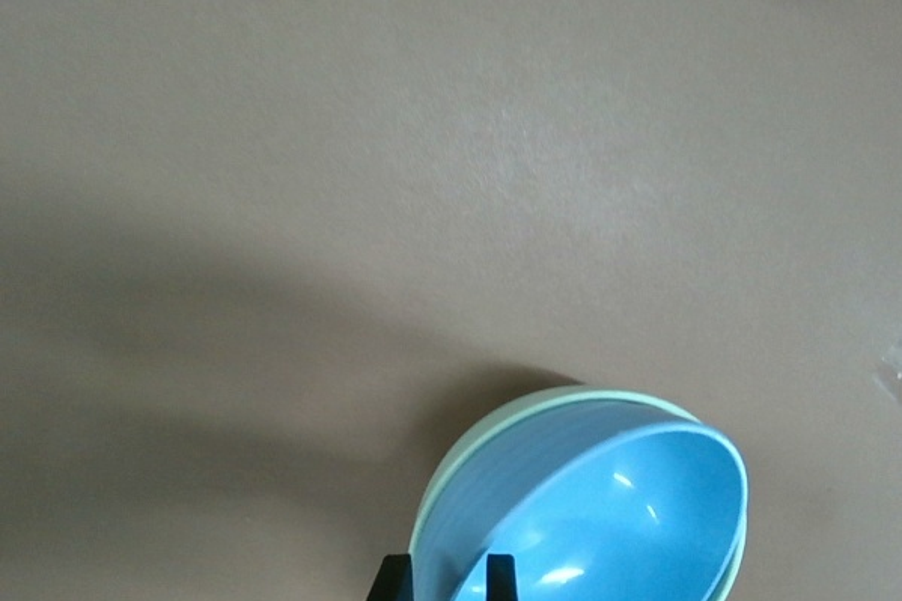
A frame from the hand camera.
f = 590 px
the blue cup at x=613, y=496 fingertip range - 0.103 m
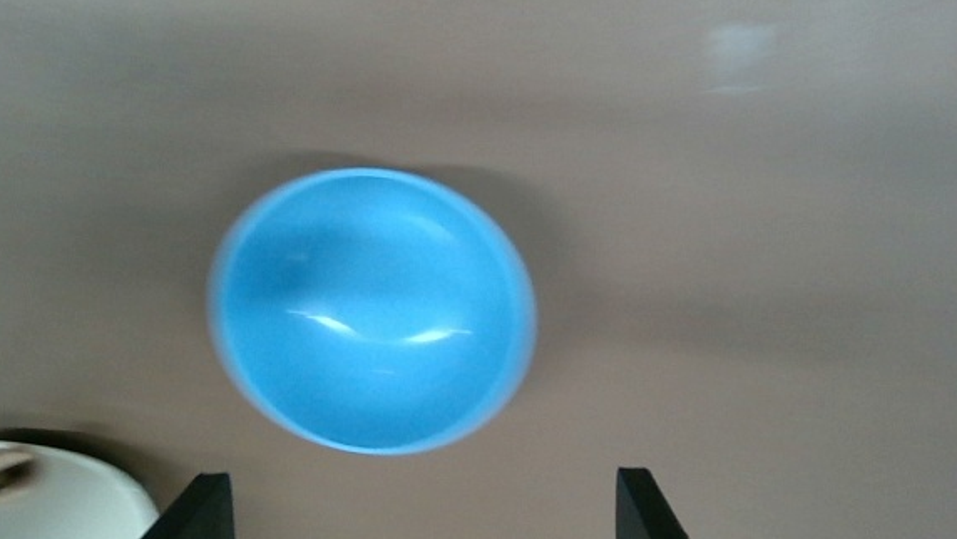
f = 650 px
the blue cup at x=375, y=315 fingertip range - 0.169 m
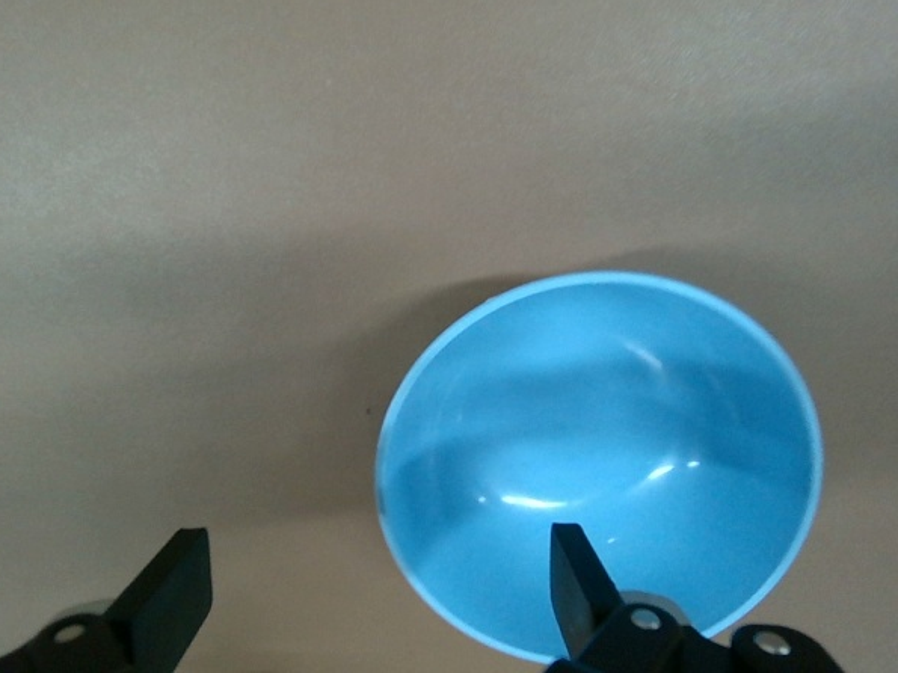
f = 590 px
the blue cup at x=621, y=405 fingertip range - 0.105 m
